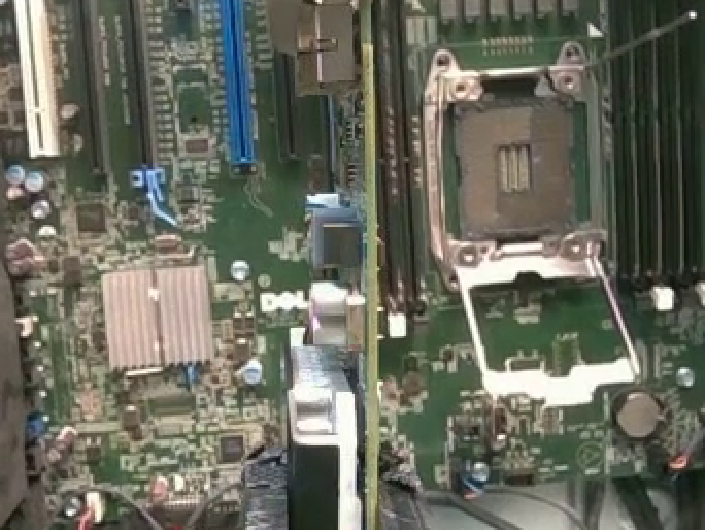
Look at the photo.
Find the distance between the surface at 405,25 and the camera. I need it in mm. Format: JSON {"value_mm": 341}
depth check: the green motherboard located at 172,194 vs the thin green-and-black gpu card located at 330,456, which is farther
Format: JSON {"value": "green motherboard"}
How far is the green motherboard located at 172,194 located from the thin green-and-black gpu card located at 330,456 in mm? Format: JSON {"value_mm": 234}
Along the viewing direction, how far away is the surface at 386,518 in mm? Format: JSON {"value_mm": 132}
Give the depth of the surface at 219,139 relative to the camera. I need it in mm. Format: JSON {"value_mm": 341}
How far off is the surface at 411,267 from whoever took this picture in mm? Format: JSON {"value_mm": 354}
How far does the surface at 625,151 lie from the point of view of this shot in mm? Format: JSON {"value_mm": 359}
